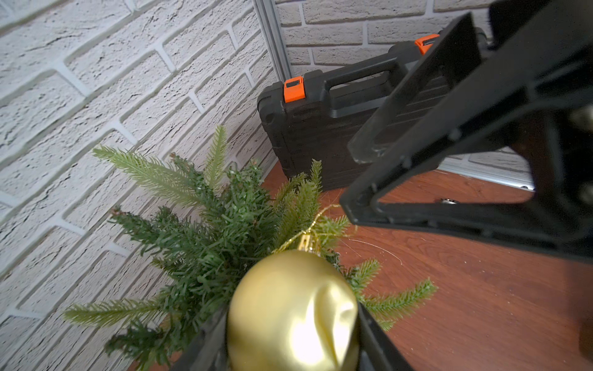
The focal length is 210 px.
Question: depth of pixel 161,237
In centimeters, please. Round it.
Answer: 14 cm, roughly.

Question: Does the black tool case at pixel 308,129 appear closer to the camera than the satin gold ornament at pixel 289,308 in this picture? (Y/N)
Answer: N

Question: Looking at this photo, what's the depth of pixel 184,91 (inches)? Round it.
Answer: 17 in.

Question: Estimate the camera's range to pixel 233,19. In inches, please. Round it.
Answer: It's 18 in away.

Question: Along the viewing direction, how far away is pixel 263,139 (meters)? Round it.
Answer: 0.64 m or so.

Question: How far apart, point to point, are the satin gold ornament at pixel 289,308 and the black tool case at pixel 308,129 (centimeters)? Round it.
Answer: 39 cm

